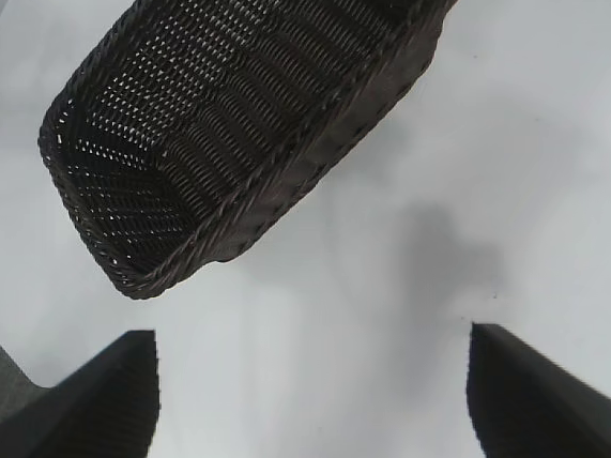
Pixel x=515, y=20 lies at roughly 37.5 centimeters from the camera.
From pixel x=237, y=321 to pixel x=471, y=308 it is 16.7 centimeters.
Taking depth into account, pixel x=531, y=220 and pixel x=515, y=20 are 14.3 centimeters apart.
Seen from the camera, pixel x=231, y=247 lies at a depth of 39.1 centimeters.
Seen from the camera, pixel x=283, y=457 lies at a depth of 36.3 centimeters.
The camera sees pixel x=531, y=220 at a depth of 33.3 centimeters.
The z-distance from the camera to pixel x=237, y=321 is 40.4 centimeters.
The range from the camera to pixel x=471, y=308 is 33.5 centimeters.
